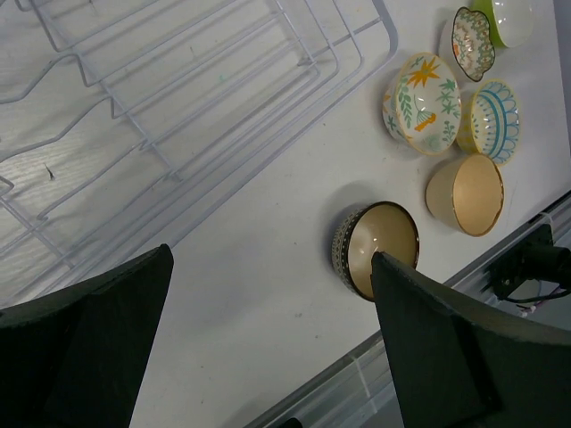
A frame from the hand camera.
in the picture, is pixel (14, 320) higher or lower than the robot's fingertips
In the picture, pixel (14, 320) appears lower than the robot's fingertips.
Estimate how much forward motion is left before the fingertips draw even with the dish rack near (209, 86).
Looks like 23.2 cm.
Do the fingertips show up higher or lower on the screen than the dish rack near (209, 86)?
In the camera image, the fingertips appear lower than the dish rack near (209, 86).
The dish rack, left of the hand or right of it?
It's left for the dish rack.
